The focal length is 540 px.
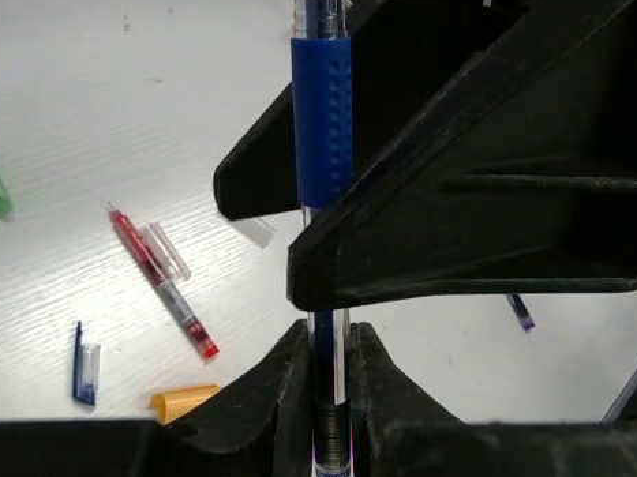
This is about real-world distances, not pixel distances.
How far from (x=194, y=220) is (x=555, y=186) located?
313mm

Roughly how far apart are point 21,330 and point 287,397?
0.896ft

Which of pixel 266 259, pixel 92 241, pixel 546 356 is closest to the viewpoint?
pixel 92 241

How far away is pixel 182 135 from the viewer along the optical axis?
412 millimetres

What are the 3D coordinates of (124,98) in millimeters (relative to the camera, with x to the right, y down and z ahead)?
(-140, -101, 403)

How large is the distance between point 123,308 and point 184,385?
61 mm

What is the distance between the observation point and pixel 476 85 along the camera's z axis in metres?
0.093

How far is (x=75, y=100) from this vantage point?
38.6 cm

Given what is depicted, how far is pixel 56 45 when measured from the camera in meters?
0.398

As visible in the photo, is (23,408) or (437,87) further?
(23,408)

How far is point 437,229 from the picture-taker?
102 mm

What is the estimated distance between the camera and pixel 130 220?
14.36 inches

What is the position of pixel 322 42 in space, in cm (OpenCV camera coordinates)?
(0.1, -3.3, 9.2)

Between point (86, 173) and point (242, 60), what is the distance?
6.89 inches

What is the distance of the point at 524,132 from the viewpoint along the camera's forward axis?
0.100 metres

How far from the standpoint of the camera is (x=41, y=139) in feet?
1.191

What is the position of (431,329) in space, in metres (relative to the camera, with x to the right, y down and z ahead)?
(0.095, 0.076, 0.437)

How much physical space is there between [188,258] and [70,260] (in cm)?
7.3

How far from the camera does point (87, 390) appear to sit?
305 millimetres

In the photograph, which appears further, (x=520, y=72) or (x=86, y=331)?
(x=86, y=331)

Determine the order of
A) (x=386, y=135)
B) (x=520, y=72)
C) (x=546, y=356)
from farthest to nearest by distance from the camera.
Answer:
1. (x=546, y=356)
2. (x=386, y=135)
3. (x=520, y=72)

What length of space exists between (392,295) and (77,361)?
0.266m

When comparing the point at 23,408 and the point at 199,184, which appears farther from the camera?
the point at 199,184
